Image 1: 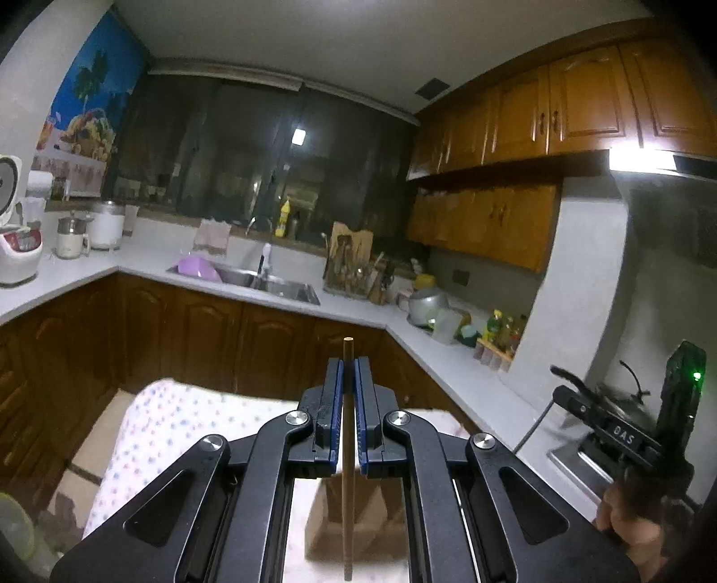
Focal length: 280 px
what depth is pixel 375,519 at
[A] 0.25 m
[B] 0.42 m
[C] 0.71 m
[A] 0.25 m
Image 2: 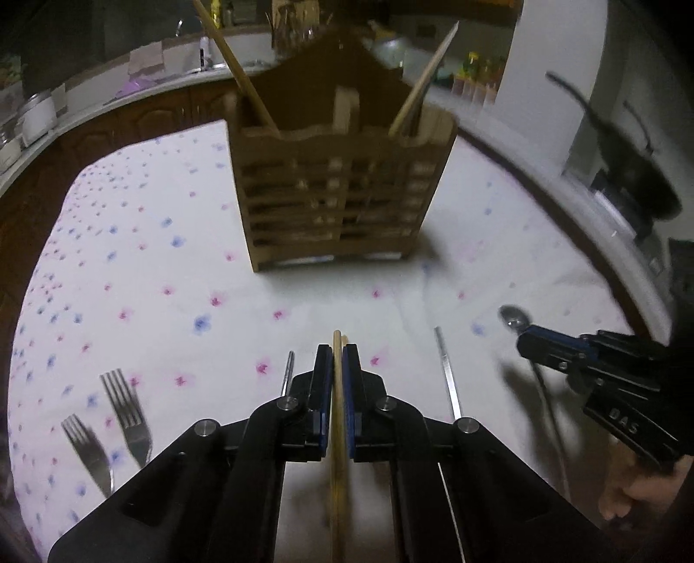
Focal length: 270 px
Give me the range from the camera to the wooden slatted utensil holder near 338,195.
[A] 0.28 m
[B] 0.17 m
[B] 0.17 m
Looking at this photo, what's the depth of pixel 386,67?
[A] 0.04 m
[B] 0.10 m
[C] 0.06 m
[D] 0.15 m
[D] 0.15 m
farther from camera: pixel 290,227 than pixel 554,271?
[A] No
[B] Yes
[A] No
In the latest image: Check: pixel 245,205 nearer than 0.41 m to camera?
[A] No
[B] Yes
[B] Yes
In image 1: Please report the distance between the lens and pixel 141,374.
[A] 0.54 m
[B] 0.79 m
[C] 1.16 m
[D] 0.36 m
[C] 1.16 m
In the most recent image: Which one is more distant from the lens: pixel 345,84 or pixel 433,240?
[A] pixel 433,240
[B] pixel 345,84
[A] pixel 433,240
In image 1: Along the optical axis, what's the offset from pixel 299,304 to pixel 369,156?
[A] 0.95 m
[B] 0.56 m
[B] 0.56 m
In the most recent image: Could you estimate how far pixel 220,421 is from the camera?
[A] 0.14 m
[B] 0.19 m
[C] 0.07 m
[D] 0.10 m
[A] 0.14 m
